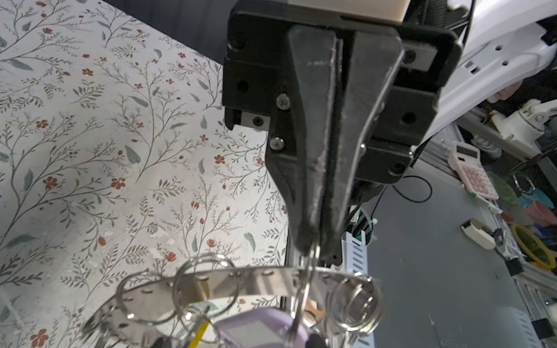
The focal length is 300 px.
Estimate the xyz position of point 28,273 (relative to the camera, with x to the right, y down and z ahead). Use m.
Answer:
(-0.248, 0.093, 0.267)

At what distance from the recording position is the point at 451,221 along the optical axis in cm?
71.6

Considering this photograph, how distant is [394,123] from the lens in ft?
0.516

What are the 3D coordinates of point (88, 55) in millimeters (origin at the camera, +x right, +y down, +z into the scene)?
(-322, -187, 475)

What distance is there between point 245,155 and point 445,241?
0.439 metres

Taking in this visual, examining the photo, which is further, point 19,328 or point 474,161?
point 474,161

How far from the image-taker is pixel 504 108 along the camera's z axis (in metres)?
1.247

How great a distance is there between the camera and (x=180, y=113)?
0.505 m

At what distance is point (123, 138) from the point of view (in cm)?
41.4

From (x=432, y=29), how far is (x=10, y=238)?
15.12 inches

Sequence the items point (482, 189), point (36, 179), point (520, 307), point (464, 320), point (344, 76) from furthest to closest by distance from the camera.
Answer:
point (482, 189), point (520, 307), point (464, 320), point (36, 179), point (344, 76)

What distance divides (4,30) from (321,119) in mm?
572

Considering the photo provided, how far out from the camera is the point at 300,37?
0.400 ft

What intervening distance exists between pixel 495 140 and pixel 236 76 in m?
1.280

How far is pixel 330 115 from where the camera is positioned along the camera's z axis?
0.108m

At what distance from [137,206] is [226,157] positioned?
0.173 meters

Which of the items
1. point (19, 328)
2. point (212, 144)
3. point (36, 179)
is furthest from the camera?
point (212, 144)

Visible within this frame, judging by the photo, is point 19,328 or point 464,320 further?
point 464,320

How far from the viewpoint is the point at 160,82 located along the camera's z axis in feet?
1.717

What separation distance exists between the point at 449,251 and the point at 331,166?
0.642 metres

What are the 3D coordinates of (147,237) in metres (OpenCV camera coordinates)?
(-0.161, 0.072, 0.351)

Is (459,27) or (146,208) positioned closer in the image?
(459,27)

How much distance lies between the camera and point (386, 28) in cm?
13.3
